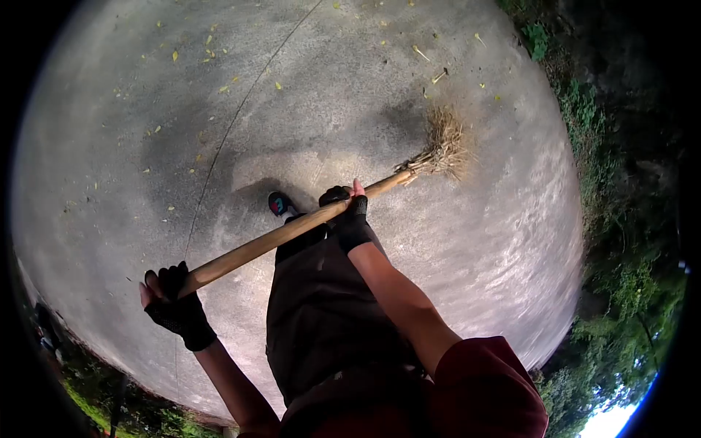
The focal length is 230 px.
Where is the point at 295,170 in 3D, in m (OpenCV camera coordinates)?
(-0.281, -0.222, 1.089)

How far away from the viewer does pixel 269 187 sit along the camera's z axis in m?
1.09

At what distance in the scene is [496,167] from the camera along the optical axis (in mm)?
1428

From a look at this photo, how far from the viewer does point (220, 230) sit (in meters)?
1.08

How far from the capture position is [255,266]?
3.937 feet

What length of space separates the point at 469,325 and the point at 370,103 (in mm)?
2541

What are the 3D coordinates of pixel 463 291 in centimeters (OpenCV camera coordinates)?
(104.7, 71.7, 183.3)

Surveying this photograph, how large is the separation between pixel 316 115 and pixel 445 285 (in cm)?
161.3

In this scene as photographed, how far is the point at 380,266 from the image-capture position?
1.362 feet

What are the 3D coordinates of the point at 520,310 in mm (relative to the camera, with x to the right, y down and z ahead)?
(2677, 1511, 2580)

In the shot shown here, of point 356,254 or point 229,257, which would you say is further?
point 356,254

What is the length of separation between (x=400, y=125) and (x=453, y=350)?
3.736 ft

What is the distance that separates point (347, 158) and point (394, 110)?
37.6 cm

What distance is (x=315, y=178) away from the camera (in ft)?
3.71

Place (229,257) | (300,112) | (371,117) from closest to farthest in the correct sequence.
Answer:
(229,257), (300,112), (371,117)

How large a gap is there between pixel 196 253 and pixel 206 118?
0.75m

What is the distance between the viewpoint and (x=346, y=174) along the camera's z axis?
115.8cm

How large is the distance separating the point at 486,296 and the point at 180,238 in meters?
2.72

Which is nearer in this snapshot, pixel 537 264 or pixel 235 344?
pixel 235 344

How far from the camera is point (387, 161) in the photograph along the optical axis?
3.905ft

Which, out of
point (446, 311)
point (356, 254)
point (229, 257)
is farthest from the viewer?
point (446, 311)

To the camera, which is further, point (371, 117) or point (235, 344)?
point (235, 344)

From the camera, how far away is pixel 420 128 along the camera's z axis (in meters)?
1.18
